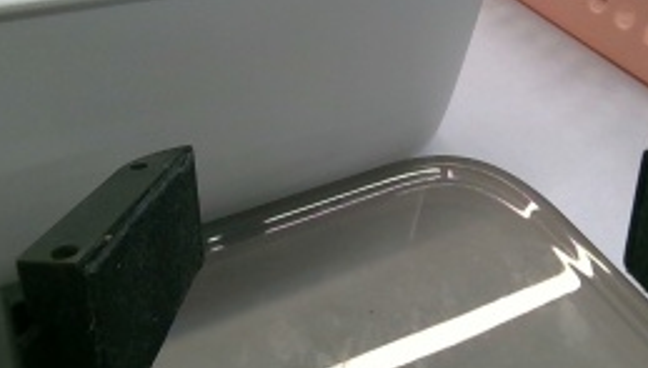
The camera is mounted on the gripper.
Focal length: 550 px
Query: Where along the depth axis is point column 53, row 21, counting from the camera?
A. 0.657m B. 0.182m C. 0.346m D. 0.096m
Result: D.
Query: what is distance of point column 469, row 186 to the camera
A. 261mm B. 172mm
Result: B.
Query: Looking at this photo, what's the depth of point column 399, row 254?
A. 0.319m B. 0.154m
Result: B.
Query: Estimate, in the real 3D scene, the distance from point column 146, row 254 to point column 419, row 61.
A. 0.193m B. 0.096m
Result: B.
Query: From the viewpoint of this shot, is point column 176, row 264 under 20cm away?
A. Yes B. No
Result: A.
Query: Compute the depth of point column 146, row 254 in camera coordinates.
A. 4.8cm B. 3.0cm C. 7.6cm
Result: C.
